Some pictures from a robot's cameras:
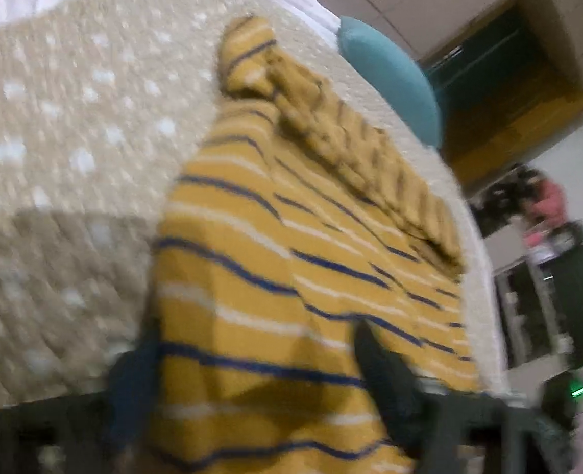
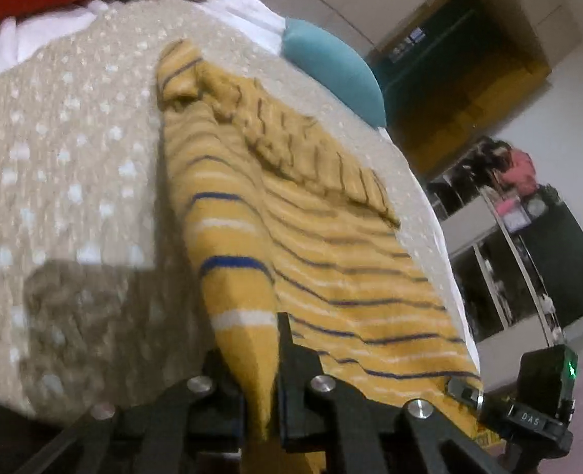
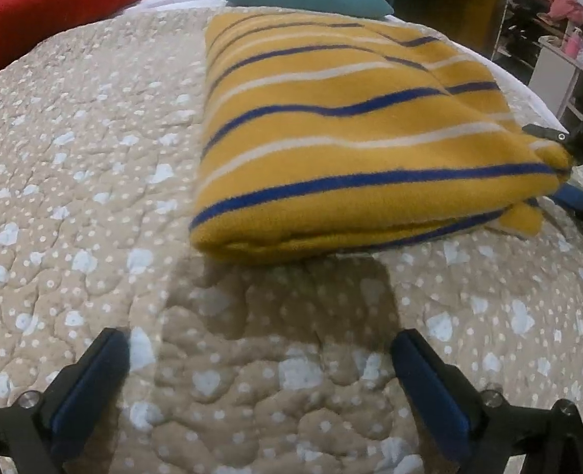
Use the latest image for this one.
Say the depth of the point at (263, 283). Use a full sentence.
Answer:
The z-distance from the camera to the point at (263, 283) is 164 mm.
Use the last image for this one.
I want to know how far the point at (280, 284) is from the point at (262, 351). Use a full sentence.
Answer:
The straight-line distance between the point at (280, 284) and the point at (262, 351) is 37 mm.
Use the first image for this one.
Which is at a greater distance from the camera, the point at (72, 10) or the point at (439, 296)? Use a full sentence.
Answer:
Of the point at (72, 10) and the point at (439, 296), the one sitting further away is the point at (439, 296).
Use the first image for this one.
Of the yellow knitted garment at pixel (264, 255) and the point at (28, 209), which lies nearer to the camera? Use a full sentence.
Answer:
Between the yellow knitted garment at pixel (264, 255) and the point at (28, 209), the one that comes first in depth is the point at (28, 209).
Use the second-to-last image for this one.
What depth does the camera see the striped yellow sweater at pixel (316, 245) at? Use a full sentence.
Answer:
Seen from the camera, the striped yellow sweater at pixel (316, 245) lies at a depth of 356 mm.
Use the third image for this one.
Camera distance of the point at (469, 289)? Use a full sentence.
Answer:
Judging by eye, the point at (469, 289) is 180 mm from the camera.
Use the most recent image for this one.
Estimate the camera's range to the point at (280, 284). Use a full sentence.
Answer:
The distance from the camera to the point at (280, 284) is 165 mm.
